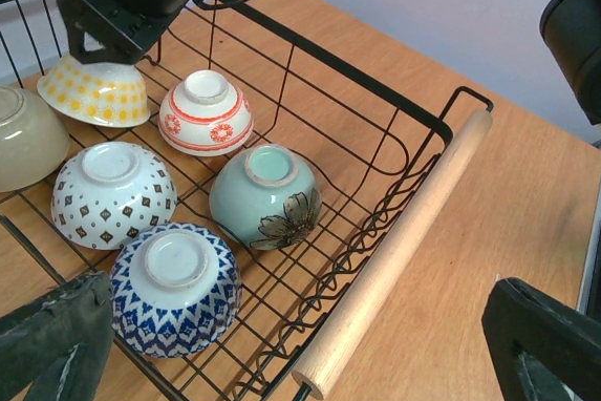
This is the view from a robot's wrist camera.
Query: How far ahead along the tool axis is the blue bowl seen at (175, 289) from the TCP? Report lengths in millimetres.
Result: 167 millimetres
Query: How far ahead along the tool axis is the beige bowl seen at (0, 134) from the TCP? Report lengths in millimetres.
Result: 268 millimetres
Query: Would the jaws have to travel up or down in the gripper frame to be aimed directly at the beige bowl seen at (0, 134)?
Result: down
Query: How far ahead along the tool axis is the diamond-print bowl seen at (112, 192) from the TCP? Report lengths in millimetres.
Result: 242 millimetres
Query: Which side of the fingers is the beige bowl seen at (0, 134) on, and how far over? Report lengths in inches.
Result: 11 inches to the left
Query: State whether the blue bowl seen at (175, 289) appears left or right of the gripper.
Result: left
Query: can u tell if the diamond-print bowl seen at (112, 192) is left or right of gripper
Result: left
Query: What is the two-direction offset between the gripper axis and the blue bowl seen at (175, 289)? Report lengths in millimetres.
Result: 96 millimetres to the left / 160 millimetres down
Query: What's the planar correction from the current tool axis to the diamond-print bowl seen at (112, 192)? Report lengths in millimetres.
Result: 169 millimetres to the left / 119 millimetres down
